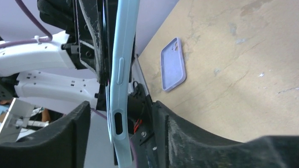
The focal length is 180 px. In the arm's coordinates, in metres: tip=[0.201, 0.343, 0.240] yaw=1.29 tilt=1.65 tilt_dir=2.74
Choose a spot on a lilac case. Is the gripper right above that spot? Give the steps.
Lilac case: pixel (174, 63)
Where the gripper would land: (273, 165)
Error right in the picture ≈ -0.081 m
Error up in the picture ≈ 0.298 m
Picture right, in the arm's axes = (cos(yaw), sin(yaw)) = (cos(1.29), sin(1.29)) = (0.277, 0.961)
Picture up, in the arm's axes = (-sin(yaw), cos(yaw)) = (-0.961, 0.277)
Move = error right × picture right + error up × picture up = -0.081 × (0.277, 0.961) + 0.298 × (-0.961, 0.277) = (-0.309, 0.005) m
New position = tip + move = (0.201, 0.343) + (-0.309, 0.005) = (-0.108, 0.348) m
Distance to move = √((-0.309)² + 0.005²) = 0.309 m
Lined up (within 0.02 m)? 0.309 ≥ 0.02, so no
